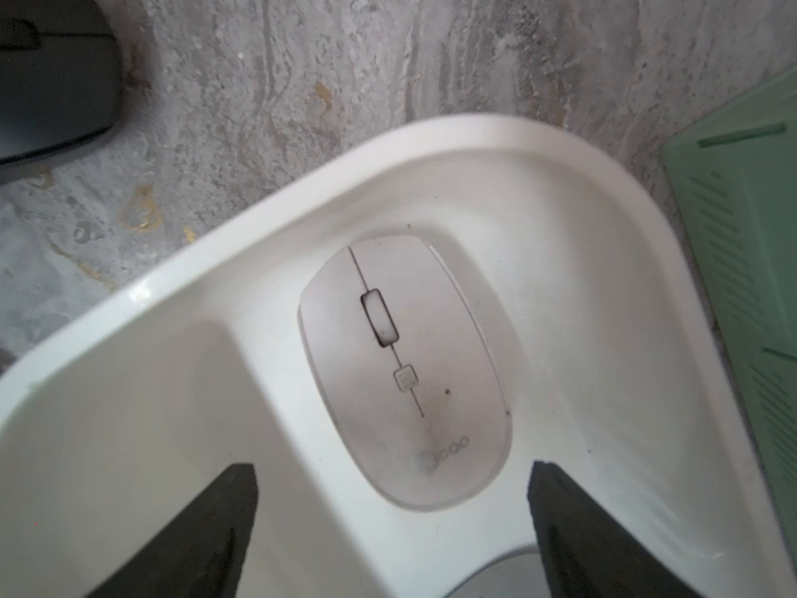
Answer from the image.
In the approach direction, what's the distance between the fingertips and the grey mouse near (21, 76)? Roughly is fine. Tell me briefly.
It's 4 cm.
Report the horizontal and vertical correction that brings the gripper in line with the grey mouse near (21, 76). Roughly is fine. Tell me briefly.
10 cm to the left and 9 cm up, then it's aligned.
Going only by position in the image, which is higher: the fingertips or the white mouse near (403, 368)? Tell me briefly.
The white mouse near (403, 368) is higher in the image.
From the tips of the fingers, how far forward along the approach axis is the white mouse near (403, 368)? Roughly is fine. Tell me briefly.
Approx. 5 cm.
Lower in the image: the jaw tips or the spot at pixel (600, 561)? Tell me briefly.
The spot at pixel (600, 561) is lower in the image.
